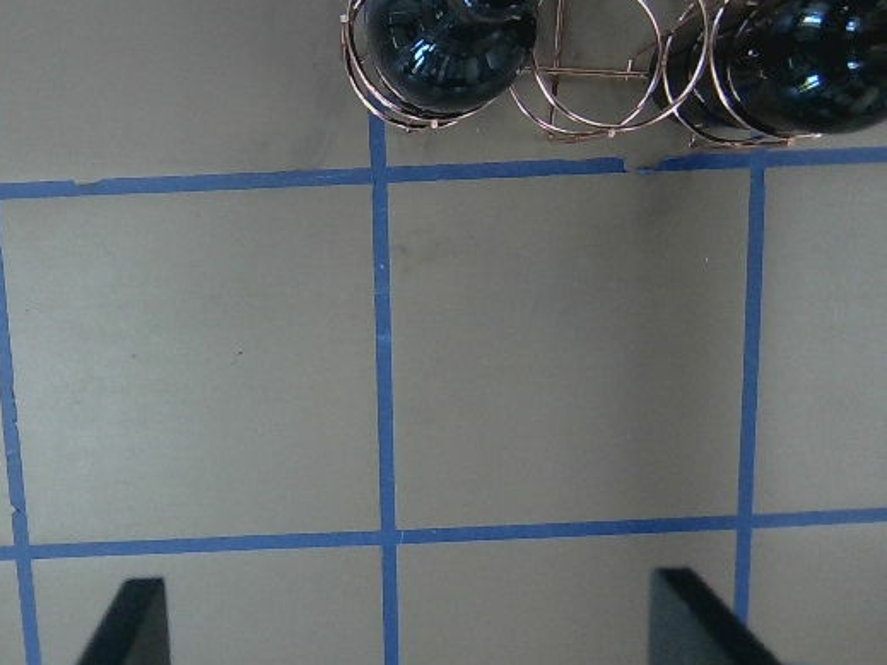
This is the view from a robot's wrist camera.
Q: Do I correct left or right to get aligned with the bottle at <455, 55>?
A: right
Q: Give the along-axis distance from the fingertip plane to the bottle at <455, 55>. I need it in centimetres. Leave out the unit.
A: 16.1
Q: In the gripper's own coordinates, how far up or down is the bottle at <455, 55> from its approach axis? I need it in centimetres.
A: up 13.9
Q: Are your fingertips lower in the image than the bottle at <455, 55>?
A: yes
